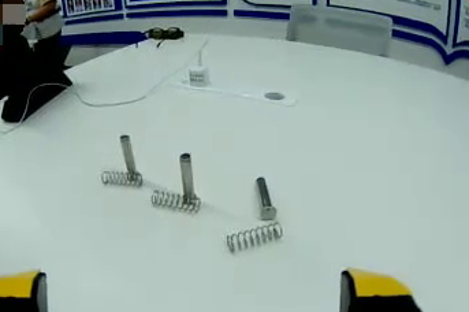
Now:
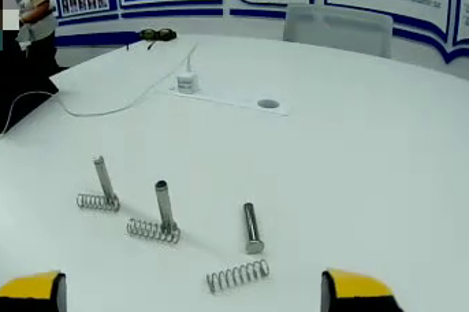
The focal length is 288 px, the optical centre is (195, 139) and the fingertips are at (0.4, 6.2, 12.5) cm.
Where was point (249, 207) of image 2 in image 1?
[262, 181]
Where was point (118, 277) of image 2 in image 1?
[143, 242]
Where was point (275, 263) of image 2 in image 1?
[288, 227]
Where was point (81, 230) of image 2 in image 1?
[105, 204]
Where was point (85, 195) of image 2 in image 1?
[109, 172]
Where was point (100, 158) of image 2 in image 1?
[125, 135]
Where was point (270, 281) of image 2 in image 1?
[283, 241]
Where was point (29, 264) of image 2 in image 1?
[50, 241]
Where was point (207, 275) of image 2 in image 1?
[226, 236]
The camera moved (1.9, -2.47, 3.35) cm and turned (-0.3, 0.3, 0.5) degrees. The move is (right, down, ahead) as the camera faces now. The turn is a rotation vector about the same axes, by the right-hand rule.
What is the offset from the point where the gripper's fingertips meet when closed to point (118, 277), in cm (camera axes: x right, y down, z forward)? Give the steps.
Same point in image 1: (143, 242)
Lens distortion: too large to triangulate
Depth ≈ 22.9 cm
Right of the camera ≈ -6.8 cm
Down from the camera ≈ 12.2 cm
Offset = (right, down, depth) − fingertips = (-6.8, 12.2, 22.9) − (0.4, 6.2, 12.5) = (-7.2, 6.0, 10.4) cm
Would the fingertips close on that exact spot? no
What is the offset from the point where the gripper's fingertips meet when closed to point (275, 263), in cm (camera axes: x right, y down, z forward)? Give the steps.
Same point in image 1: (288, 227)
Lens distortion: too large to triangulate
Depth ≈ 23.2 cm
Right of the camera ≈ 7.1 cm
Down from the camera ≈ 11.0 cm
Offset = (right, down, depth) − fingertips = (7.1, 11.0, 23.2) − (0.4, 6.2, 12.5) = (6.7, 4.8, 10.7) cm
Would the fingertips close on that exact spot? no
